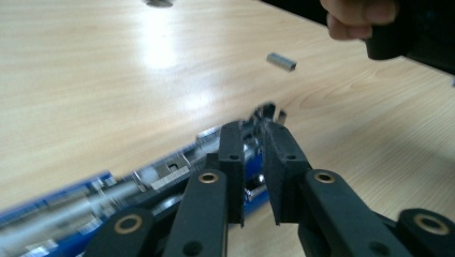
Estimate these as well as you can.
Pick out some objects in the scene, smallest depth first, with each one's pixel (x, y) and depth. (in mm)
1. round metal object: [430, 224], 64 mm
2. round metal object: [137, 220], 68 mm
3. round metal object: [209, 177], 84 mm
4. round metal object: [321, 177], 85 mm
5. small metal block: [285, 63], 279 mm

